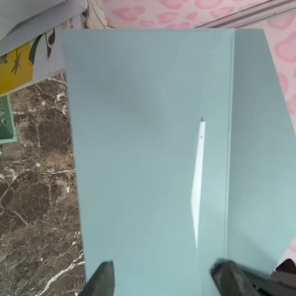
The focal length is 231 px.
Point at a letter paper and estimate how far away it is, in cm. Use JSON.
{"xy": [198, 183], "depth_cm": 16.0}
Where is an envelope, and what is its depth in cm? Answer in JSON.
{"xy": [150, 168], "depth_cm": 15.6}
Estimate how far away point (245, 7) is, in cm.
60.3
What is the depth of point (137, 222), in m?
0.164
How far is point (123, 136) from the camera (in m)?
0.152
